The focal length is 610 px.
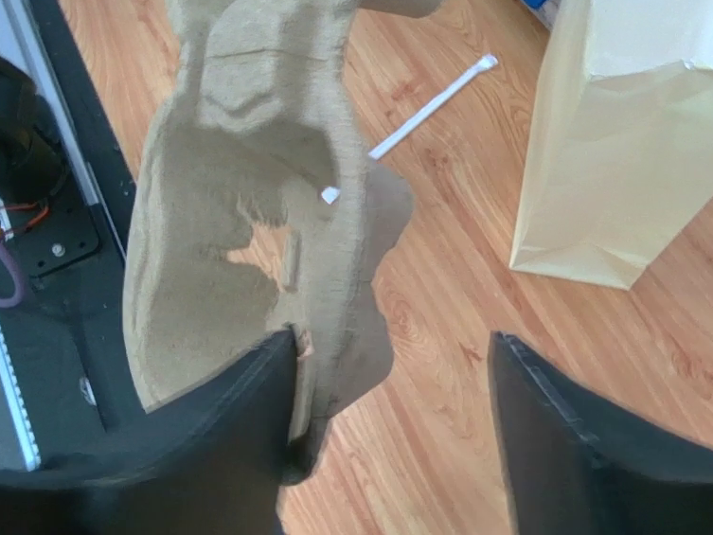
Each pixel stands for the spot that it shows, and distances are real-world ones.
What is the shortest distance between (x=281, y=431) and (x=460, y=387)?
1.332 ft

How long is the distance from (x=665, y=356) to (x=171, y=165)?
1.573 feet

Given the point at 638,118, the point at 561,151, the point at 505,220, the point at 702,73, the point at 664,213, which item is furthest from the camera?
the point at 505,220

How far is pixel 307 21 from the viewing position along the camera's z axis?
0.452 ft

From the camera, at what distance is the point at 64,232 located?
591 millimetres

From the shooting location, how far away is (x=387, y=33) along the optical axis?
2.175ft

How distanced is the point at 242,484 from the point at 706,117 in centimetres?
32.6

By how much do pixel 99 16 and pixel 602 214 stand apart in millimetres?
591

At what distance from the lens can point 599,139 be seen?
1.139 ft

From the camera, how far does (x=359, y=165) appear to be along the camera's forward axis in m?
0.13

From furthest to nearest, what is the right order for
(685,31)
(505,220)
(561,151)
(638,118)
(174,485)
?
(505,220) > (685,31) > (561,151) > (638,118) > (174,485)

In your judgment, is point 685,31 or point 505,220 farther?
point 505,220

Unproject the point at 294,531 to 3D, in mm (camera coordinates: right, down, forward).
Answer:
(-49, 210, 486)

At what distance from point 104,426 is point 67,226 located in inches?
7.66

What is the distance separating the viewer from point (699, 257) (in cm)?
54.0

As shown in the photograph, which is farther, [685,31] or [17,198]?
[17,198]

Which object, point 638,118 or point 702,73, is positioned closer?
point 702,73

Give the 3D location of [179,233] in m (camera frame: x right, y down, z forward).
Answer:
(-0.048, -0.009, 0.170)

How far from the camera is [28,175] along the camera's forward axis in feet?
1.85

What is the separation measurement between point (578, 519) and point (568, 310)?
1.581ft

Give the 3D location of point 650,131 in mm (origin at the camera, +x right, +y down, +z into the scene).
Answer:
(169, -78, 338)

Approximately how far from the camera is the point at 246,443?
102mm

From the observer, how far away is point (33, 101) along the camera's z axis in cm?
54.2
